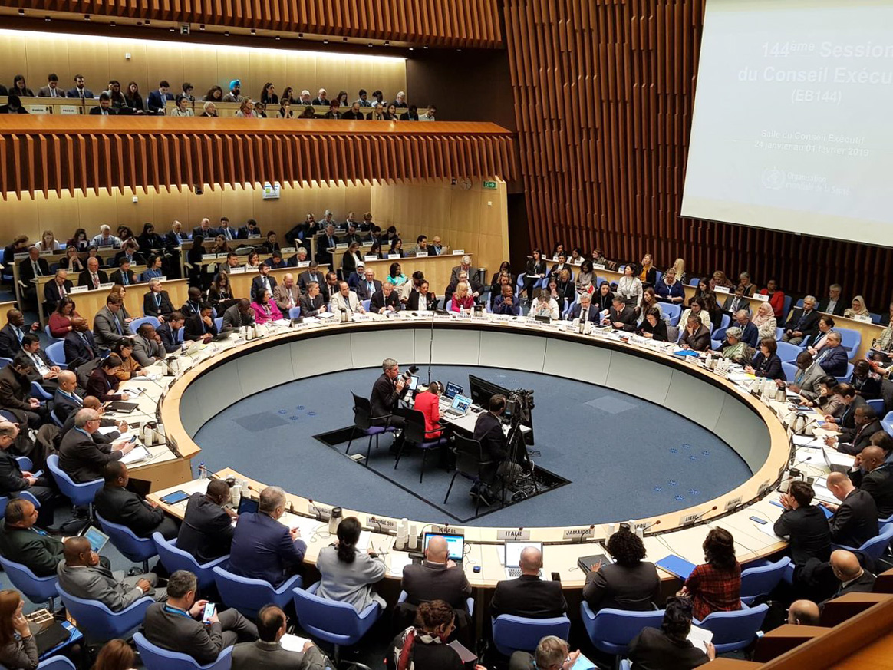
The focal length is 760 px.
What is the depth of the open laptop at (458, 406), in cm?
813.3
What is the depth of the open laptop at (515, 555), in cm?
498.0
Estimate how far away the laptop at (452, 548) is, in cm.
502.3
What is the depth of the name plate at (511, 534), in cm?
521.1
